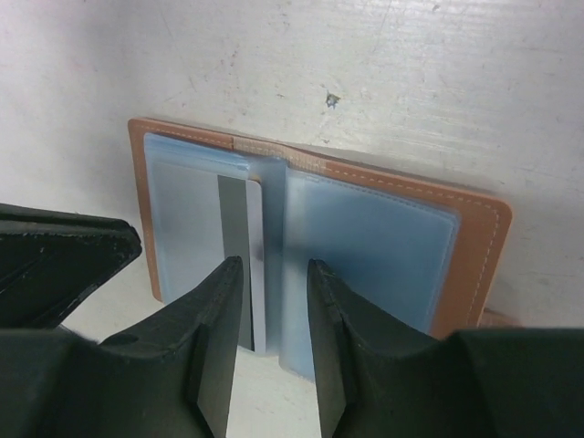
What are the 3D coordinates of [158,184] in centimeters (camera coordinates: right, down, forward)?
(-6.0, -1.5, 17.6)

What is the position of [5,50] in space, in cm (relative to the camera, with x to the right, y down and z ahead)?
(-16.2, -9.5, 21.6)

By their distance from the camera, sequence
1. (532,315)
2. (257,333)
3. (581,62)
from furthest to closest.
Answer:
(257,333), (532,315), (581,62)

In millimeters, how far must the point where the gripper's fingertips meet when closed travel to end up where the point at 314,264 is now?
21

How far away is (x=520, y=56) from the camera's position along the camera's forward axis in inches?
4.11

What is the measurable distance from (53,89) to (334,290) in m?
0.194

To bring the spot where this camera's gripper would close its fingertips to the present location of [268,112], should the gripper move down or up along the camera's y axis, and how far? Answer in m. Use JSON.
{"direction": "up", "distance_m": 0.058}

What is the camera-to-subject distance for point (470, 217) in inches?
4.88

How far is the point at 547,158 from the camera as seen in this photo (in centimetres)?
11.0

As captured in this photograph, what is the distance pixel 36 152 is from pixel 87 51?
0.092 meters

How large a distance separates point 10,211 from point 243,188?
0.089 metres

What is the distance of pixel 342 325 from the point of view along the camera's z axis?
84 millimetres

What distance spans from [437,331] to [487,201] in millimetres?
52

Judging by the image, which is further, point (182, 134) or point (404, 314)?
point (182, 134)

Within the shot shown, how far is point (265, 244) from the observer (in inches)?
6.27

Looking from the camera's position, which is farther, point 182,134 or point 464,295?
point 182,134

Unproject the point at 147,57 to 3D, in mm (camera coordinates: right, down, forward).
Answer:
(-62, -69, 167)

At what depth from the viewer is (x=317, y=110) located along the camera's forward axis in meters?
0.138

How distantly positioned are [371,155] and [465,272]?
0.162 ft

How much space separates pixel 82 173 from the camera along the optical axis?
223 mm

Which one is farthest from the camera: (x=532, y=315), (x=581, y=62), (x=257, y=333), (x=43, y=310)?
(x=257, y=333)

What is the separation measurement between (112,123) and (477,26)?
16.4cm

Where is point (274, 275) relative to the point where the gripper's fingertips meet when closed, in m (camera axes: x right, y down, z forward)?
(-0.001, 0.006, 0.017)

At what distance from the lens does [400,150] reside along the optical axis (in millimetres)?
129

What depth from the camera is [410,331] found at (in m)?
0.080

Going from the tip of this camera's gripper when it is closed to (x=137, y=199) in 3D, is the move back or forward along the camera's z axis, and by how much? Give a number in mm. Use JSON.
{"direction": "forward", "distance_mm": 57}

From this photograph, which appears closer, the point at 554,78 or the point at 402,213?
the point at 554,78
